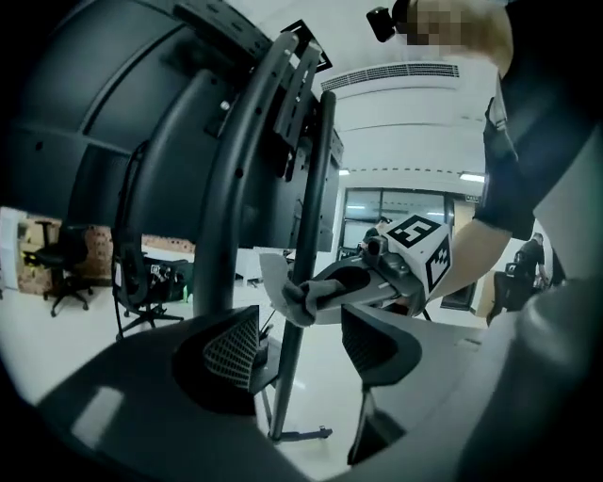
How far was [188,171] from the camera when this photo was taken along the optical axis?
18.0 centimetres

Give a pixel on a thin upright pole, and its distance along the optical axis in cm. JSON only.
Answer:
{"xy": [306, 207], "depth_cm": 32.2}

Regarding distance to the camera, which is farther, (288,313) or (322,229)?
(322,229)

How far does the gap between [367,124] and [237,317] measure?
226.9 centimetres

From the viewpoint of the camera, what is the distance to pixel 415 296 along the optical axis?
0.120m

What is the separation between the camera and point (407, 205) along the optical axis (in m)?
3.060

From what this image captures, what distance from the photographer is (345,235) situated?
380.0 cm

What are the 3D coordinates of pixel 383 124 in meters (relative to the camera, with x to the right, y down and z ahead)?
(1.066, -1.475, 1.376)

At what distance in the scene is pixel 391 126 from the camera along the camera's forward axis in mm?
1412

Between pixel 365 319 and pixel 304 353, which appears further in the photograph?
pixel 304 353

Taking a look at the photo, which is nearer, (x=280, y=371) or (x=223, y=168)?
(x=223, y=168)

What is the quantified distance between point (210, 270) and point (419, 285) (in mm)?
230

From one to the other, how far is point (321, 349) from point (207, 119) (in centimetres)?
175.5

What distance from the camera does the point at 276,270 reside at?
122 mm

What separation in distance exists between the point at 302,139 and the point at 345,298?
0.427 metres

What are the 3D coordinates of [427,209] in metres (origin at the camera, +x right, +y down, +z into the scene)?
(3.121, -0.740, 2.797)

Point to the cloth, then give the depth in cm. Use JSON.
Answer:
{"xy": [300, 299], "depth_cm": 12.7}

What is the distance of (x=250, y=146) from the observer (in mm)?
154

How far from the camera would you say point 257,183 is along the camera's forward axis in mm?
294
